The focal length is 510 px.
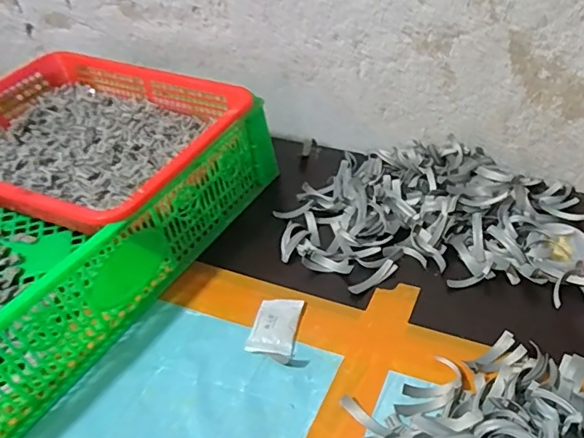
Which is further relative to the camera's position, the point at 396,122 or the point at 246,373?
the point at 396,122

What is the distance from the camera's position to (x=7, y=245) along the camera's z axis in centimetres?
60.4

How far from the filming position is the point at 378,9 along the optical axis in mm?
572

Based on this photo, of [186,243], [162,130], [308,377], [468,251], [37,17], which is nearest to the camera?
[308,377]

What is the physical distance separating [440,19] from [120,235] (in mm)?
378

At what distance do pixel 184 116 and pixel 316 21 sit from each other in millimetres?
187

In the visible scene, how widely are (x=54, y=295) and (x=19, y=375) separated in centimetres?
6.7

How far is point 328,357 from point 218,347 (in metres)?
0.099

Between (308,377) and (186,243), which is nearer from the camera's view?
(308,377)

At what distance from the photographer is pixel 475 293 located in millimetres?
483

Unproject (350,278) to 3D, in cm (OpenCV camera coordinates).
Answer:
(6.1, 6.1, 51.4)

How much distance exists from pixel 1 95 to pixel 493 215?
56.7cm

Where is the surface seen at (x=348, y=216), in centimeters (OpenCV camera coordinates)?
(6.6, 0.0, 57.8)

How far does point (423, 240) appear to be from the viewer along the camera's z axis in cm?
52.8

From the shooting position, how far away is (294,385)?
42.8cm

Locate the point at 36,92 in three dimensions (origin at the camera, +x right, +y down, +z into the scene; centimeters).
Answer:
(-28.6, -14.1, 70.5)

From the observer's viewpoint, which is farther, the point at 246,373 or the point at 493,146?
the point at 493,146

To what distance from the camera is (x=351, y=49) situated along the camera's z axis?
24.30 inches

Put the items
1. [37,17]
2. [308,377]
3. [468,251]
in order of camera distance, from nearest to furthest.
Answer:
[308,377] → [468,251] → [37,17]

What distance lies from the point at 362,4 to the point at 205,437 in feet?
1.502

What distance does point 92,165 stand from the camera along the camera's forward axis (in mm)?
641

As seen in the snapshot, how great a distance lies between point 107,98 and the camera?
2.275 ft

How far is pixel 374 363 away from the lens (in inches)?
16.96
